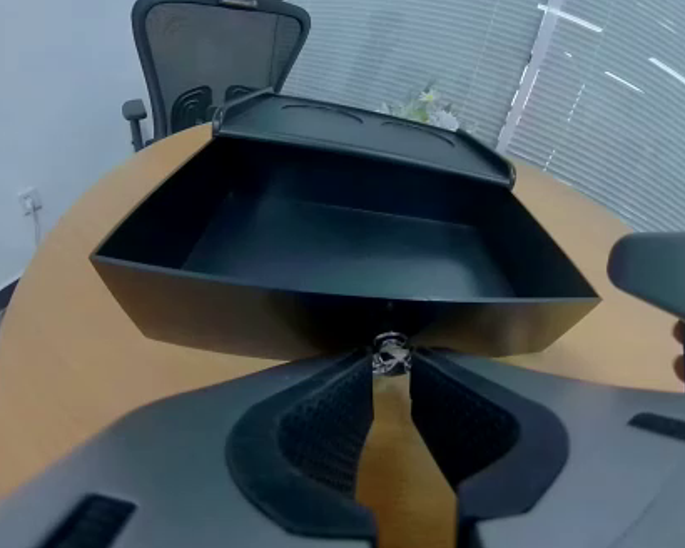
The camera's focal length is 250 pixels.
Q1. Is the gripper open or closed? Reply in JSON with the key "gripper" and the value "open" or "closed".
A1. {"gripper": "open"}

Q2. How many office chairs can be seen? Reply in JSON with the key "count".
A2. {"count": 1}

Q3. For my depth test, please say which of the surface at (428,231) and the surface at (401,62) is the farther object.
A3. the surface at (401,62)

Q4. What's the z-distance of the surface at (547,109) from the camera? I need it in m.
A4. 0.476m

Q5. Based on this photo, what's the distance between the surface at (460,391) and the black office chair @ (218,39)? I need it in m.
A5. 0.841m

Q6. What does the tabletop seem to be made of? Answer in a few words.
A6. Wood or wood-look laminate

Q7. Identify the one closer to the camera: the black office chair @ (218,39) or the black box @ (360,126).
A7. the black box

